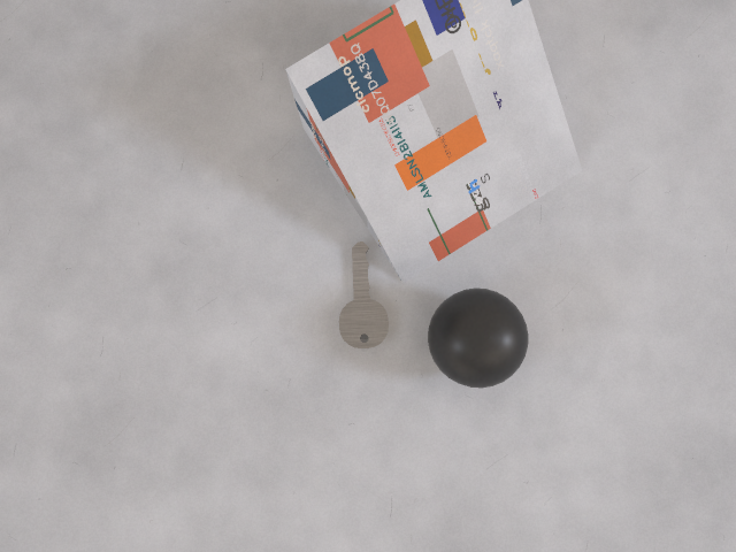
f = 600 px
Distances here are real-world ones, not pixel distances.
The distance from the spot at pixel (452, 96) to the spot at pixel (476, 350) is 10.8 centimetres.
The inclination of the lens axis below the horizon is 83 deg.
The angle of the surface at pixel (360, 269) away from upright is 90 deg.
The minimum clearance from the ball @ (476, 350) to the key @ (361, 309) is 2.1 centimetres.
